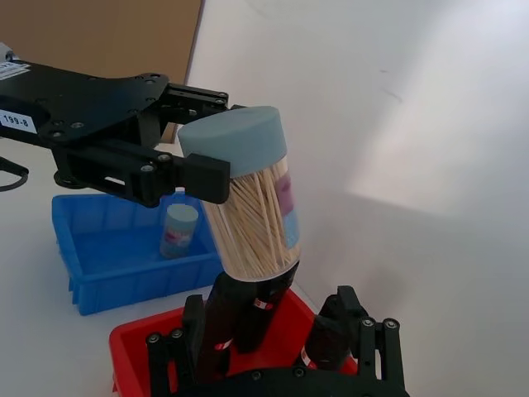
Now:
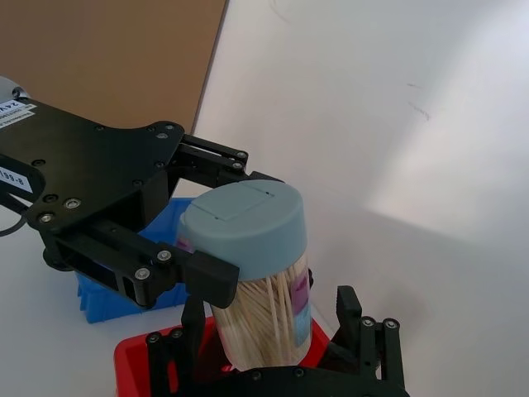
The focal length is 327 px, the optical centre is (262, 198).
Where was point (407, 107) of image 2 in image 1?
[380, 92]
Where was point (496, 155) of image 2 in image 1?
[463, 133]
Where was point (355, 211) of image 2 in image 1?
[337, 195]
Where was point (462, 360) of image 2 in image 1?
[441, 326]
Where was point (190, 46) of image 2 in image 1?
[168, 43]
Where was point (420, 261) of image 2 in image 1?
[399, 238]
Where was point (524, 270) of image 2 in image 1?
[492, 238]
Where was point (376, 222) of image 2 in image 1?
[357, 203]
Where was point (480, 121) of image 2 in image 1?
[447, 102]
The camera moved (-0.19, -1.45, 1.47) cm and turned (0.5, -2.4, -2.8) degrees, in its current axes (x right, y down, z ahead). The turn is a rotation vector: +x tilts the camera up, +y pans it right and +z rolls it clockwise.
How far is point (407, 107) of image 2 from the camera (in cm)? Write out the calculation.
Match in image 1: (380, 92)
Lens distortion: small
Without the rotation = (380, 92) rotated by (-0.5, 2.4, 2.8) degrees = (400, 100)
Shift in x = 400 - 407 = -7 px, too small to triangulate
Depth by eye ≈ 42.4 cm
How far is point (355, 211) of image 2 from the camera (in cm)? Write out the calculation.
Match in image 1: (337, 195)
Lens distortion: small
Without the rotation = (337, 195) rotated by (-0.5, 2.4, 2.8) degrees = (352, 202)
Shift in y = 202 - 211 = -9 px, too small to triangulate
Depth by eye ≈ 49.1 cm
